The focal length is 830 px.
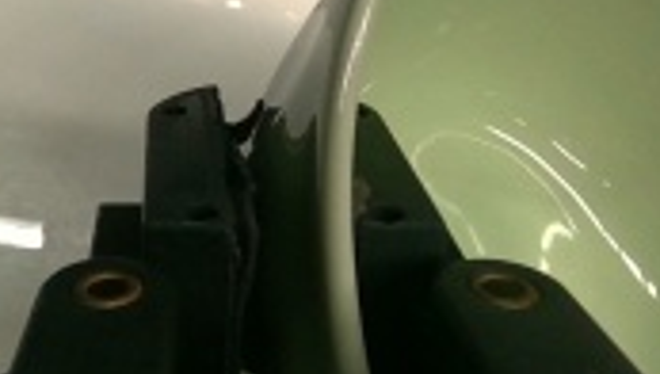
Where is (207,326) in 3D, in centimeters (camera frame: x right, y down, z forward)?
(-1.2, 1.3, 7.9)

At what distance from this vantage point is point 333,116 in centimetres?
8.3

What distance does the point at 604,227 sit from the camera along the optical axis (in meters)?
0.195

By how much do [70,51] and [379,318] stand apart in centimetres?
14.1

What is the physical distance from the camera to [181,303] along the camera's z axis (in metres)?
0.079

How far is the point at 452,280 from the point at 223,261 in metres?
0.021

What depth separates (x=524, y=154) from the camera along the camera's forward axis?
191 mm

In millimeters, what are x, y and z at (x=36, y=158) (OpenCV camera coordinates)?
(-67, -6, 180)

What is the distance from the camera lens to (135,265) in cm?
7.5

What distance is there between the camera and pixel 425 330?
0.251ft

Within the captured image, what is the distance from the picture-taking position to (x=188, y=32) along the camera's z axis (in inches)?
8.48

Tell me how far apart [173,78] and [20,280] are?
6.7 centimetres

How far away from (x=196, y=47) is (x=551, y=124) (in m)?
0.089

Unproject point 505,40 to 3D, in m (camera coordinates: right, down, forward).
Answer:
(0.035, -0.030, 0.176)

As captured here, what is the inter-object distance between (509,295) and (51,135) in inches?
5.29

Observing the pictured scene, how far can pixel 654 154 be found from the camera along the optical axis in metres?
0.189

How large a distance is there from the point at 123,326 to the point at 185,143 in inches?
1.29

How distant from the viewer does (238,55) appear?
0.220m
